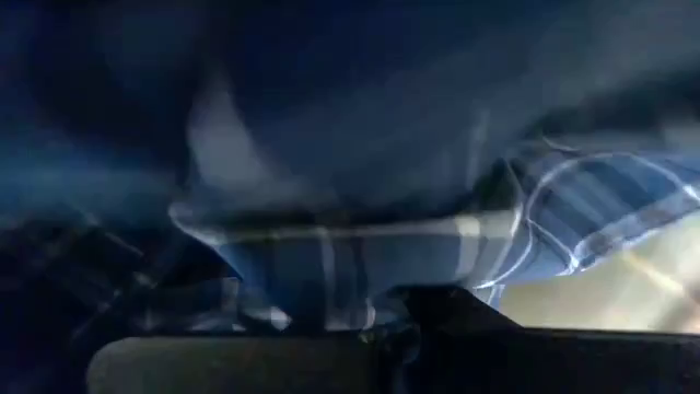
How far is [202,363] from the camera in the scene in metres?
0.034

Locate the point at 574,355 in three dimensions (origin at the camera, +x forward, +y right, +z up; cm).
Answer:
(3.5, 2.2, -1.5)

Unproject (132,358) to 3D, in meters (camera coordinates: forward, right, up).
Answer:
(0.034, -0.021, -0.015)

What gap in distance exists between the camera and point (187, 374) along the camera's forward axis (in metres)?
0.034

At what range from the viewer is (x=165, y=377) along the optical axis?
0.112 ft

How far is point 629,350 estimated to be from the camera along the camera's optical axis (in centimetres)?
3.5

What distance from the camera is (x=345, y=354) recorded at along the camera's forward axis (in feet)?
0.112

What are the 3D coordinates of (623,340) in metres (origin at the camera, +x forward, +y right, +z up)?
(0.035, 0.027, -0.014)

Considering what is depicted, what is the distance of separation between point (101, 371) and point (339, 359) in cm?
2.3

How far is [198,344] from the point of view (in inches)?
1.32

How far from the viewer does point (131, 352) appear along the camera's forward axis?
0.110 ft

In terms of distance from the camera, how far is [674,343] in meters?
0.035

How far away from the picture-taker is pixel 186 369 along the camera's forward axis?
34 mm
